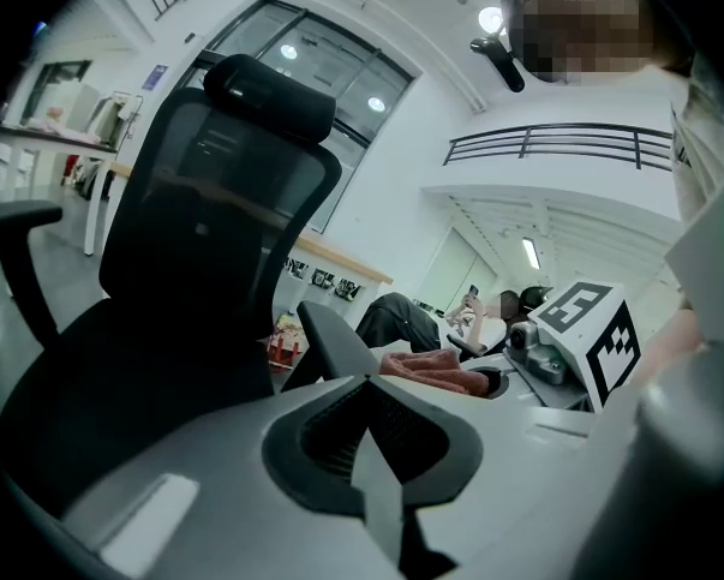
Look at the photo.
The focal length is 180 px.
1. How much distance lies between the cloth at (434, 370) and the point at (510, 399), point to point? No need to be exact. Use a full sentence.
A straight line from the cloth at (434, 370) to the point at (510, 399) would be 6 cm long.
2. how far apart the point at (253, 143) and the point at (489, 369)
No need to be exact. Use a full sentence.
The distance of the point at (253, 143) from the point at (489, 369) is about 58 cm.
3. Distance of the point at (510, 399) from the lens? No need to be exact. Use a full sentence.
The camera sees the point at (510, 399) at a depth of 9 cm.
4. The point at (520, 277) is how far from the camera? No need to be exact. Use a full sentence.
The z-distance from the camera to the point at (520, 277) is 467 cm.
